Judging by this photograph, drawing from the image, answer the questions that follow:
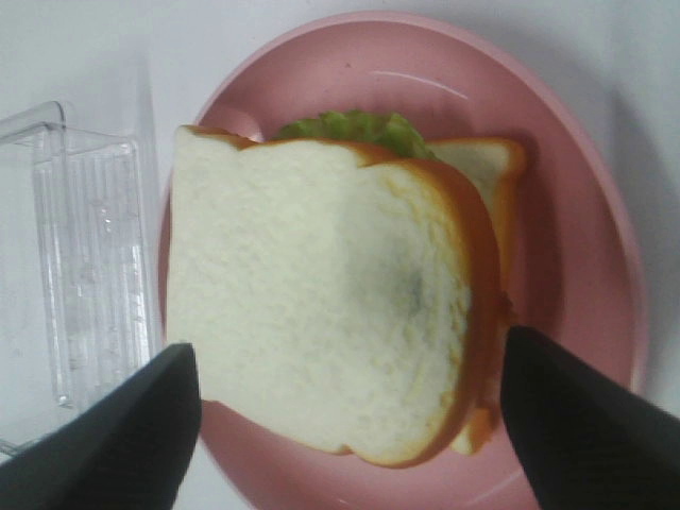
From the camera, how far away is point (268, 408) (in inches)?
7.25

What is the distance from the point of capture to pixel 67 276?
36.2 centimetres

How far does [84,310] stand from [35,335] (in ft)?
0.204

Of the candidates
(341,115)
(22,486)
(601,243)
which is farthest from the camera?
(341,115)

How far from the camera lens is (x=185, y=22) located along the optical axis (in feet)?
0.915

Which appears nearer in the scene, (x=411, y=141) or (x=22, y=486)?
(x=22, y=486)

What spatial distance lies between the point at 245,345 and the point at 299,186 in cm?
6.1

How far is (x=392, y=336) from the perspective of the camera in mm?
154

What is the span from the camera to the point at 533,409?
10.3cm

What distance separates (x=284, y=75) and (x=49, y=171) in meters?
0.230

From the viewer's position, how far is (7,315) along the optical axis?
1.252 ft

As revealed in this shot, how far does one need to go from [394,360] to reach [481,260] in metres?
0.038

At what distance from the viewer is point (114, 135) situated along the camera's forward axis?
1.051 ft

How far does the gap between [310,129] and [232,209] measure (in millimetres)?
45

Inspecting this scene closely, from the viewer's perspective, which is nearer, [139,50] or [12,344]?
[139,50]

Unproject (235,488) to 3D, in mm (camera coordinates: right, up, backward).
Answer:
(-46, -111, -234)

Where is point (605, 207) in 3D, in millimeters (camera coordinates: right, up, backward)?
(73, 7, -147)

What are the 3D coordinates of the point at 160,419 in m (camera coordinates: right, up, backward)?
(-0.033, -0.034, -0.098)

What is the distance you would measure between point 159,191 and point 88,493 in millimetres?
247

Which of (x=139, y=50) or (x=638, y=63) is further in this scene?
(x=139, y=50)

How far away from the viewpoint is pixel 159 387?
9.7 cm

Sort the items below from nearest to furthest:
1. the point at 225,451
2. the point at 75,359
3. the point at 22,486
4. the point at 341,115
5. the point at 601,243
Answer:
the point at 22,486, the point at 601,243, the point at 341,115, the point at 225,451, the point at 75,359

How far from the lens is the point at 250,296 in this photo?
18.5 centimetres
